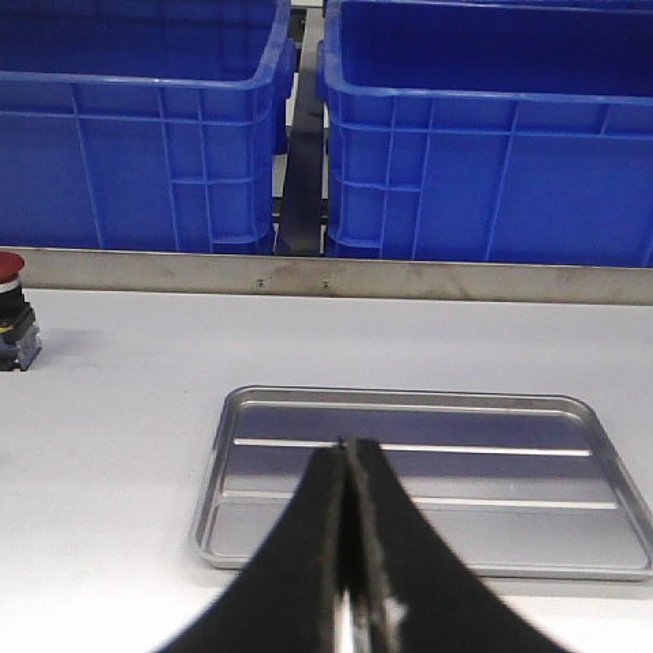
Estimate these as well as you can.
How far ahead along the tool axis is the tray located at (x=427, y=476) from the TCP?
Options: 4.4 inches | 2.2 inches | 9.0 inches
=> 9.0 inches
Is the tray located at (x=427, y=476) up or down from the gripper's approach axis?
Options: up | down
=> down
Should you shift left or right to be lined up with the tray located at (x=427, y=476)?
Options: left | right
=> right
